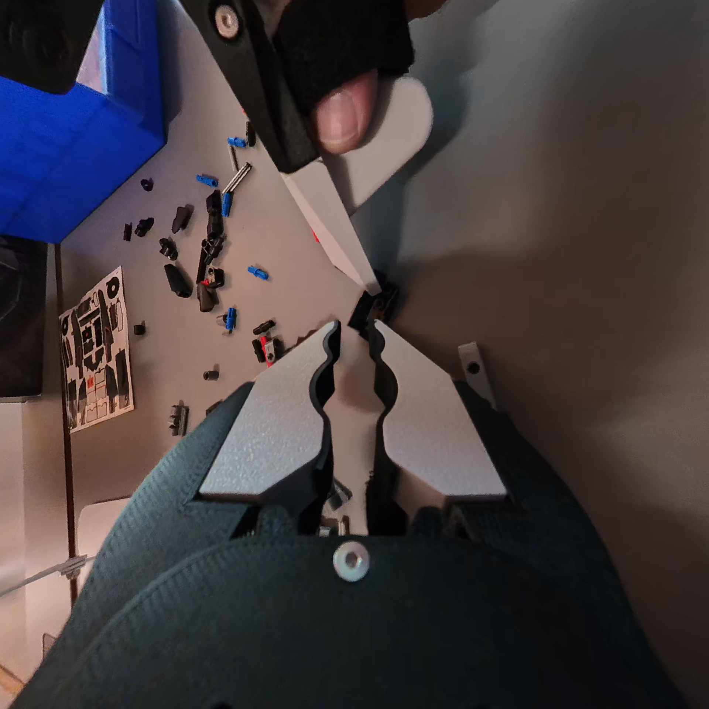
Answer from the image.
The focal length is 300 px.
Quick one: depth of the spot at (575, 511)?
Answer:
60 mm
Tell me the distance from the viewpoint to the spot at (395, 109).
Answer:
106 mm
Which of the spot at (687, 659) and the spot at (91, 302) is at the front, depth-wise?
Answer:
the spot at (687, 659)
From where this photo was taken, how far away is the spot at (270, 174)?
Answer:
206 mm
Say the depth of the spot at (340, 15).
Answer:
80 mm
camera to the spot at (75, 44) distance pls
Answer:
119 mm
